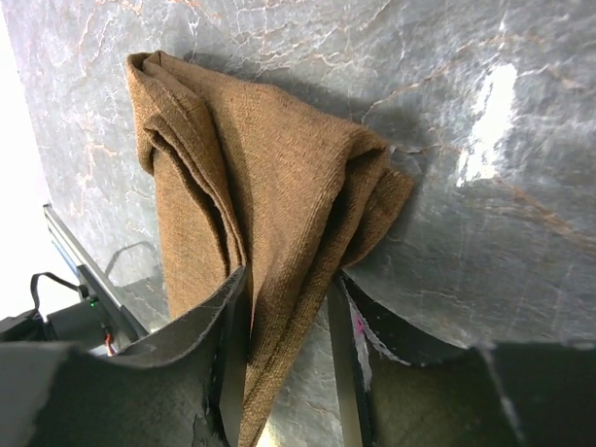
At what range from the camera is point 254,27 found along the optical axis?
6.11 inches

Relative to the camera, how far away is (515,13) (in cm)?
8.9

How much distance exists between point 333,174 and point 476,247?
0.155ft

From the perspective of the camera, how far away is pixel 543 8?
8.5 centimetres

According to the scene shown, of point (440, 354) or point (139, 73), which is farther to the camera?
point (139, 73)

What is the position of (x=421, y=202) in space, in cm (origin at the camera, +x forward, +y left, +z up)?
(12.1, -3.9, 0.7)

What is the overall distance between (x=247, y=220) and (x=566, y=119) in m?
0.121

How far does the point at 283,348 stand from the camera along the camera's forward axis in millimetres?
139

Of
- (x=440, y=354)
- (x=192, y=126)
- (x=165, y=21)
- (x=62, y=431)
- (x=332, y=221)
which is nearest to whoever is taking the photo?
(x=62, y=431)

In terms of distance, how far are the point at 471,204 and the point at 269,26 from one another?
0.335 feet

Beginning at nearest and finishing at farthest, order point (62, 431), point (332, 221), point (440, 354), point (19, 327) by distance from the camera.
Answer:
point (62, 431) → point (440, 354) → point (332, 221) → point (19, 327)

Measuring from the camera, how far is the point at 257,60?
15.9cm

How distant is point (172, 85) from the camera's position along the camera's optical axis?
0.554 feet

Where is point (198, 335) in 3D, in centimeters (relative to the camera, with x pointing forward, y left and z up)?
(8.3, 2.2, -2.5)

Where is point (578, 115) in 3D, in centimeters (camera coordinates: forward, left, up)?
(8.6, -6.4, 2.5)

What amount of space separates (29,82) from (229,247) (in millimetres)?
478

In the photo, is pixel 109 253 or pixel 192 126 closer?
pixel 192 126

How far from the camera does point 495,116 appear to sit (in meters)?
0.099

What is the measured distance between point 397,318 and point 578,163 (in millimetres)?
56

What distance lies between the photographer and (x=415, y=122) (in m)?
0.115

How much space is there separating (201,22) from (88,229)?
1.224 feet

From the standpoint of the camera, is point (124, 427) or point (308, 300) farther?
point (308, 300)

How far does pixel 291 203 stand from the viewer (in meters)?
0.132
